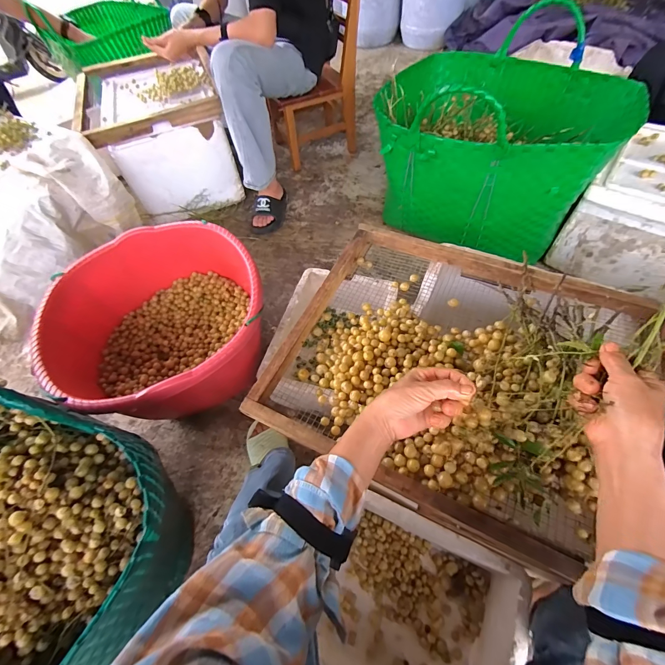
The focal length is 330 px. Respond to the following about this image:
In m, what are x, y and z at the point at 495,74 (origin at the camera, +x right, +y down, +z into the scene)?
(0.499, -0.791, 1.000)

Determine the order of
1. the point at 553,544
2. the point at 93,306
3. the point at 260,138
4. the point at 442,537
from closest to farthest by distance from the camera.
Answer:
the point at 553,544 < the point at 442,537 < the point at 93,306 < the point at 260,138

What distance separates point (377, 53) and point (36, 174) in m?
1.961

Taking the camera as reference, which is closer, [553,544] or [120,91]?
[553,544]

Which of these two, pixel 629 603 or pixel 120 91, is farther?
pixel 120 91

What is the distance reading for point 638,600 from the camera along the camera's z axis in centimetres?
23.5

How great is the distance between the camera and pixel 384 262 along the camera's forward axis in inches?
40.65

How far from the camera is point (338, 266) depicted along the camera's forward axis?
0.637 meters

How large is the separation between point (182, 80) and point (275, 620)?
1.426 metres

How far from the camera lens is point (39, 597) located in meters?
0.455

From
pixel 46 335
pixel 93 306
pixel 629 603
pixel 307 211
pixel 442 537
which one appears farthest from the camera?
pixel 307 211

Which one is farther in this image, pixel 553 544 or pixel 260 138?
pixel 260 138

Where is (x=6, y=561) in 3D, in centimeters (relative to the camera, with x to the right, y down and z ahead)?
(-44.6, 31.3, 45.1)

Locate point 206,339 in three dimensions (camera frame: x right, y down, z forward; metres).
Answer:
(-0.326, 0.019, 0.844)

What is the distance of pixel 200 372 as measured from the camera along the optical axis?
60.2 centimetres

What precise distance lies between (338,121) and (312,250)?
791 mm

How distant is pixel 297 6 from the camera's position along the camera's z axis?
991 millimetres

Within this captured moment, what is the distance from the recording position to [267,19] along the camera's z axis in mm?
872

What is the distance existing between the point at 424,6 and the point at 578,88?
1.408 metres

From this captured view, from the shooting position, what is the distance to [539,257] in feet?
3.299

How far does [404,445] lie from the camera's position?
0.459m

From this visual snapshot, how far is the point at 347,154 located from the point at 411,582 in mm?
1492

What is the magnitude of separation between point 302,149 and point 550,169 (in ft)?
3.490
